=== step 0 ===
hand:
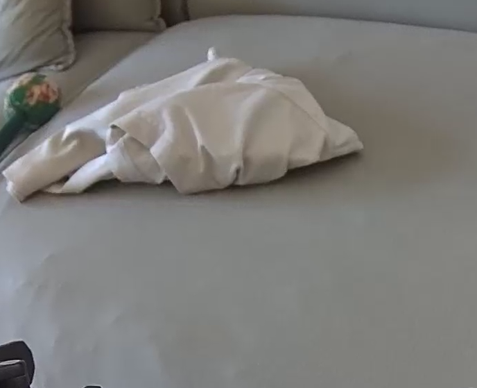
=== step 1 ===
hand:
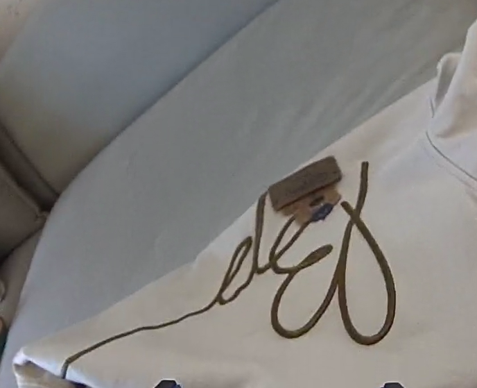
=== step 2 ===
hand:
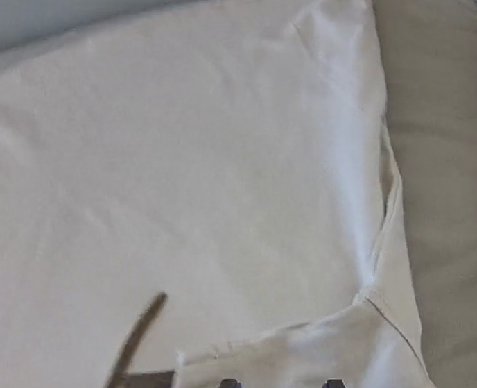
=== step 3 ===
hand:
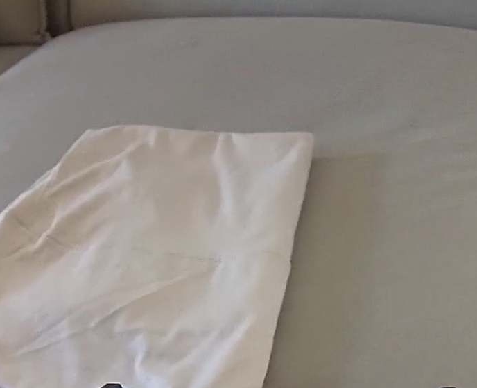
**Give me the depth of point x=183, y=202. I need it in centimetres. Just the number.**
34.1

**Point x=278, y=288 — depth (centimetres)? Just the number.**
27.0

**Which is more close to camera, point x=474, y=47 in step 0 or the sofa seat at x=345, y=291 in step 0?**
sofa seat at x=345, y=291 in step 0

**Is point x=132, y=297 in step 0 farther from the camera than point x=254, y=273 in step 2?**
Yes.

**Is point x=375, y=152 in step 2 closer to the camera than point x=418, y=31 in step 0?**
Yes.

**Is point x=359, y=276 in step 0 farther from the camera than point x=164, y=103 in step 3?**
No.

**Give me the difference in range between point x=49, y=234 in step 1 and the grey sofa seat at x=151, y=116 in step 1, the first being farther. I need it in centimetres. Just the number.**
11.2

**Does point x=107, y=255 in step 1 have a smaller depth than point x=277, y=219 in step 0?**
No.

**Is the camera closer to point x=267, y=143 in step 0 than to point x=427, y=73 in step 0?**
Yes.

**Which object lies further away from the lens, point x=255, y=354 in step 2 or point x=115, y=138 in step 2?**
point x=115, y=138 in step 2

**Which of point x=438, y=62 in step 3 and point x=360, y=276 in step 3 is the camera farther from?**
point x=438, y=62 in step 3

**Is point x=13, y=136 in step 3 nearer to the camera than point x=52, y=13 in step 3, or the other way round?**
point x=13, y=136 in step 3

